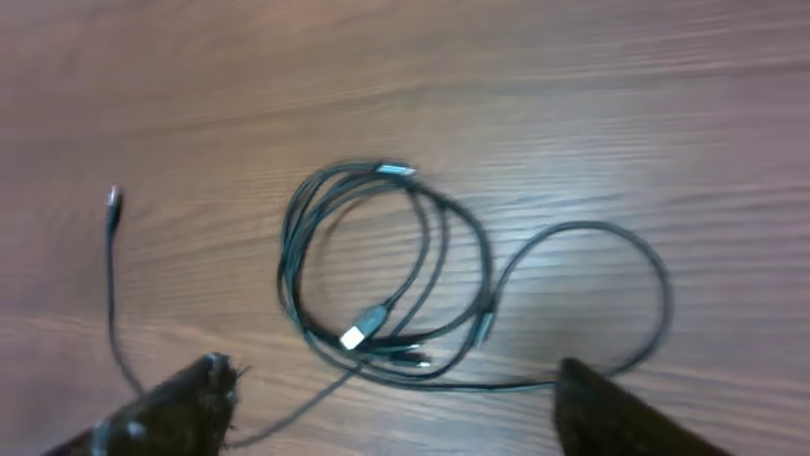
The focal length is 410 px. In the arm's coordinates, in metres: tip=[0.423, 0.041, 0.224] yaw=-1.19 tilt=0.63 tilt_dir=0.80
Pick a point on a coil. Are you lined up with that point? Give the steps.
Coil: pixel (368, 326)
Spot straight below the gripper: (488, 312)
Error right in the picture ≈ -0.095 m
Error up in the picture ≈ -0.012 m
Picture right, in the arm's axes = (cos(yaw), sin(yaw)) = (cos(-1.19), sin(-1.19)) = (0.372, -0.928)
Picture up, in the arm's axes = (-sin(yaw), cos(yaw)) = (0.928, 0.372)
Move = error right × picture right + error up × picture up = -0.095 × (0.372, -0.928) + (-0.012) × (0.928, 0.372) = (-0.046, 0.084) m
New position = tip + move = (0.423, 0.041) + (-0.046, 0.084) = (0.377, 0.125) m
Distance to move = √((-0.046)² + 0.084²) = 0.096 m
Lined up (within 0.02 m)? 0.096 ≥ 0.02, so no
